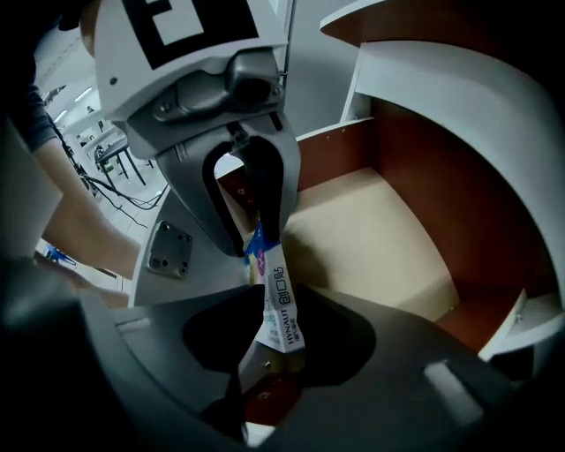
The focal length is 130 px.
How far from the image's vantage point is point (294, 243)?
0.689 feet

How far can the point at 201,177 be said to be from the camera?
0.313ft

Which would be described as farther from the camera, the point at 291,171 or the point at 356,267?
the point at 356,267

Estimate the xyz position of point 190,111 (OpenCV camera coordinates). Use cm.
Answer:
(-6.5, -7.7, 6.7)

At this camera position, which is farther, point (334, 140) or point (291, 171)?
point (334, 140)

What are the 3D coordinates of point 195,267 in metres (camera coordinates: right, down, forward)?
(-0.081, 0.044, 0.108)

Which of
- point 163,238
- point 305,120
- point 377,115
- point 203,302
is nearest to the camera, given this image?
point 203,302

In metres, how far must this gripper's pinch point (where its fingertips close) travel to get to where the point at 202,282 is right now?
0.069

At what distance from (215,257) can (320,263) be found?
5.36 inches

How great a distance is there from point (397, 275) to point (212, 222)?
0.219 m

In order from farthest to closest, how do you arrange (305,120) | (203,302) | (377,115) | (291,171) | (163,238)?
(305,120) → (377,115) → (291,171) → (163,238) → (203,302)

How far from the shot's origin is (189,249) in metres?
0.107

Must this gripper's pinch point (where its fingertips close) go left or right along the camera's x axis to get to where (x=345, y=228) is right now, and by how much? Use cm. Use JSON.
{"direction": "right", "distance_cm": 10.2}

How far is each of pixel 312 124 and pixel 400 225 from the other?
1.550 ft

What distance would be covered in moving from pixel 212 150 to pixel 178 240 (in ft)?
0.267

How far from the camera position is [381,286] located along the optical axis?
0.444 ft

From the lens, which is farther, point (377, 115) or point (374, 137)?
point (374, 137)

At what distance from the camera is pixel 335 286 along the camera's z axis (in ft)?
0.517

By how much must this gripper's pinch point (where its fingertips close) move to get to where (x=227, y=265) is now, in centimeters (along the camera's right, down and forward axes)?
(-6.2, 0.2, 4.8)

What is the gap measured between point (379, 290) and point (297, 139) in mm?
231

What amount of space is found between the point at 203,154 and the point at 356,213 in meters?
0.212

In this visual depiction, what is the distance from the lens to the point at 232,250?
0.120 metres

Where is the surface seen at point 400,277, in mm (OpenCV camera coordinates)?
(149, 72, 130)

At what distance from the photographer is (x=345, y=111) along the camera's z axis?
0.163 m

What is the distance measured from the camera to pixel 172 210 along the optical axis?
0.346 ft

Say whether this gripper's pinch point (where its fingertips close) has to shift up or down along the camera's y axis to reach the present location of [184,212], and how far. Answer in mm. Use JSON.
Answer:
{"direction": "up", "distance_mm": 62}

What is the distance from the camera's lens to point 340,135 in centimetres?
17.7
